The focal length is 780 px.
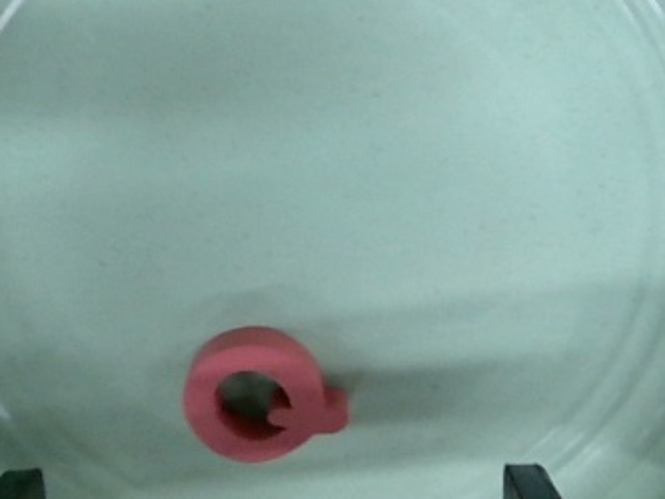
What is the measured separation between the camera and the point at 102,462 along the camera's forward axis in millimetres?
191

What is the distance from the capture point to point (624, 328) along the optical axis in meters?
0.18

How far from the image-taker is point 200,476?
0.19 metres

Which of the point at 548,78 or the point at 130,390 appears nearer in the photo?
the point at 548,78

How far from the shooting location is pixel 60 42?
156mm

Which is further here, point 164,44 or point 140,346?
point 140,346

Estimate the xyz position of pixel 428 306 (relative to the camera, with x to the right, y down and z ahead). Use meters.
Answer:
(0.022, 0.013, 0.178)

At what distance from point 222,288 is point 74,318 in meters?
0.04

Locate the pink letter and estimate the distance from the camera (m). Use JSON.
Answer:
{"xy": [262, 398], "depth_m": 0.185}

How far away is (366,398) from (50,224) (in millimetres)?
83

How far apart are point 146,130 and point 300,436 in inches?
3.07

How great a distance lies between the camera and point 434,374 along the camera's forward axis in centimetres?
18.4

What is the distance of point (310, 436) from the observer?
0.18 m

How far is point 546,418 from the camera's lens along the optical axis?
0.19m

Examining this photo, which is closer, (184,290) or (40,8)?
(40,8)

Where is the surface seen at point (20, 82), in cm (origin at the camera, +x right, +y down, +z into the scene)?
(-6.5, -3.5, 15.8)

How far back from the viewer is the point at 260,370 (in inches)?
6.99

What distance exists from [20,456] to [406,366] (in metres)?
0.09
